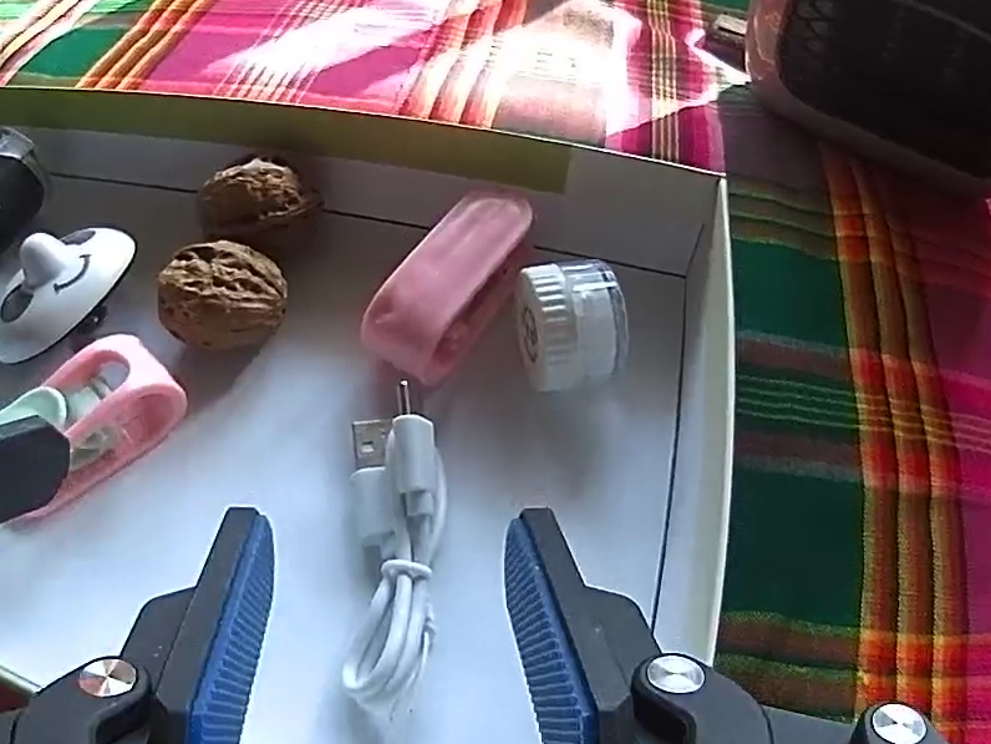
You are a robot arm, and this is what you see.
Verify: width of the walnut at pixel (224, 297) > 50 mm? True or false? false
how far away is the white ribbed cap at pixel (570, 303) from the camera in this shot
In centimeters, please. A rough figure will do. 15 cm
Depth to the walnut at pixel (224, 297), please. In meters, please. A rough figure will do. 0.16 m
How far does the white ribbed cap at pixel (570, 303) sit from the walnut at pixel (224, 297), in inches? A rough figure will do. 3 in
